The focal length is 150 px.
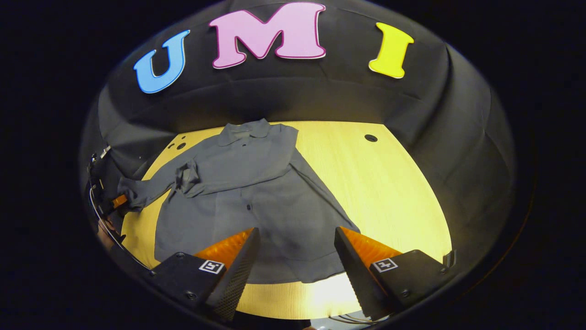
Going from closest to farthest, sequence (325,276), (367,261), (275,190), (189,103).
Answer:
(367,261), (325,276), (275,190), (189,103)

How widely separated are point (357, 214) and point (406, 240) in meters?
0.155

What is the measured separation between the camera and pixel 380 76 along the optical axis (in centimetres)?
36.4

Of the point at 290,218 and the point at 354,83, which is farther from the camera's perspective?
the point at 354,83

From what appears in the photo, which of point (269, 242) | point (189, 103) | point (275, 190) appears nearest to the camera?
point (269, 242)

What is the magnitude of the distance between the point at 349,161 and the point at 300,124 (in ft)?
0.988

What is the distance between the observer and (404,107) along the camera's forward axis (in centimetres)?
48.3

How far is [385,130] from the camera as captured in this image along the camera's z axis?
56.8cm

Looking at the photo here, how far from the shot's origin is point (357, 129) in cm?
57.1

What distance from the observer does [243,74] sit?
1.209ft

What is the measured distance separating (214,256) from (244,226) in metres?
0.222

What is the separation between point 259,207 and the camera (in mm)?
318

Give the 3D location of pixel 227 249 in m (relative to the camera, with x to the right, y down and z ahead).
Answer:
(-0.054, 0.074, 0.093)

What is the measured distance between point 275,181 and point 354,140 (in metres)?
0.350

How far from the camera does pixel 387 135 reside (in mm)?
534

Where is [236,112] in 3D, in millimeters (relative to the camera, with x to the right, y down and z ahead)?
(-244, -273, 546)

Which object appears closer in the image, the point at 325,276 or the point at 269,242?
the point at 325,276

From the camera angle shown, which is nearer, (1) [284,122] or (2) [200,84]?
(2) [200,84]

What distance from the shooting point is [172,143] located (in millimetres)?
587

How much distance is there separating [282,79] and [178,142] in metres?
0.628

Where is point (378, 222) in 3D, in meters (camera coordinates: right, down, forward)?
(0.195, 0.141, 0.277)

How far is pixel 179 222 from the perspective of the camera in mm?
273

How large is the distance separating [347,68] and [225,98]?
0.463 metres
